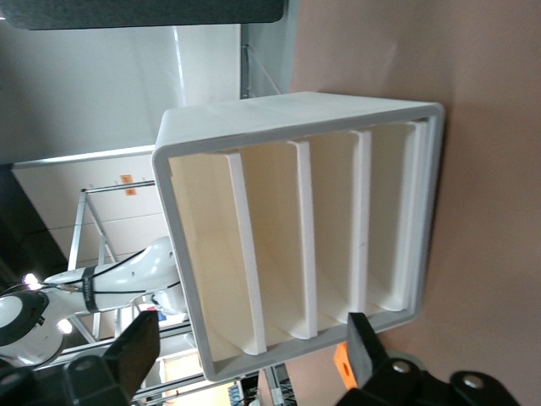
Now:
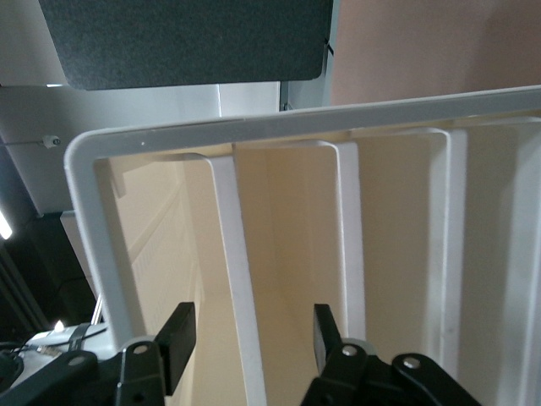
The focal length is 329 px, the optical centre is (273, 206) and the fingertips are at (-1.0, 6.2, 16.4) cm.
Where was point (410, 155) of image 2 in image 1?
[342, 140]
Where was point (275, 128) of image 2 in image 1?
[263, 137]
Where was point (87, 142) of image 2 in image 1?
[163, 150]
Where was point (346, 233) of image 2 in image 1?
[303, 202]
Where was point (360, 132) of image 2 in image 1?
[311, 135]
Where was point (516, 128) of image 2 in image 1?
[404, 124]
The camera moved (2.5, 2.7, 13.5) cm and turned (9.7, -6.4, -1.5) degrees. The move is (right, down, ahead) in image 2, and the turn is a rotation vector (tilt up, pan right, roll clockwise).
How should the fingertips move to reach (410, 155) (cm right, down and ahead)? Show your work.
Same point in image 1: (342, 140)
Lens distortion: small
Without the rotation = (342, 140) rotated by (-9.7, 6.4, 1.5) degrees = (381, 198)
Disparity in y = 198 - 155 = 43 px
Pixels from centre = 198 - 206 = -8 px
Depth = (focal length * move down - pixels from centre * move ahead) / disparity = (329 * 2.7 - (-8) * 13.5) / 43 = (888.3 - (-108)) / 43 = 996.3 / 43 = 23.2 cm
Right of the camera = (x - centre x) * depth / focal length = (410 - 273) * 23.2 / 329 = 9.7 cm
Down from the camera = (y - centre y) * depth / focal length = (155 - 206) * 23.2 / 329 = -3.6 cm
Offset = (right, down, depth) - fingertips = (9.7, -3.6, 23.2) - (-1.0, 6.2, 16.4) = (10.7, -9.8, 6.8) cm
Would the fingertips close on that exact spot? no
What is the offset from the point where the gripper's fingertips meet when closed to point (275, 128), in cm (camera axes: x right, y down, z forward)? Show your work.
Same point in image 1: (263, 137)
Lens distortion: small
Without the rotation = (263, 137) rotated by (-9.7, 6.4, 1.5) degrees = (301, 194)
Disparity in y = 194 - 128 = 66 px
Pixels from centre = 194 - 206 = -12 px
Depth = (focal length * move down - pixels from centre * move ahead) / disparity = (329 * 2.7 - (-12) * 13.5) / 66 = (888.3 - (-162)) / 66 = 1050.3 / 66 = 15.9 cm
Right of the camera = (x - centre x) * depth / focal length = (275 - 273) * 15.9 / 329 = 0.1 cm
Down from the camera = (y - centre y) * depth / focal length = (128 - 206) * 15.9 / 329 = -3.8 cm
Offset = (right, down, depth) - fingertips = (0.1, -3.8, 15.9) - (-1.0, 6.2, 16.4) = (1.1, -10.0, -0.5) cm
Would the fingertips close on that exact spot? no
